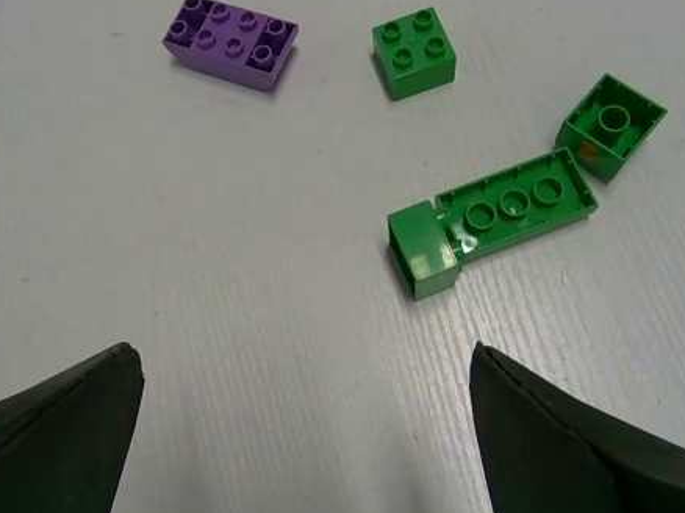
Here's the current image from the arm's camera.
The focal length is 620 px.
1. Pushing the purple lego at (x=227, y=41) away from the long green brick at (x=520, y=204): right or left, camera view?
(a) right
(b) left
(b) left
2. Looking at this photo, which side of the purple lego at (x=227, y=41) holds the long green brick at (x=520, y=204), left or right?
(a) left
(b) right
(b) right
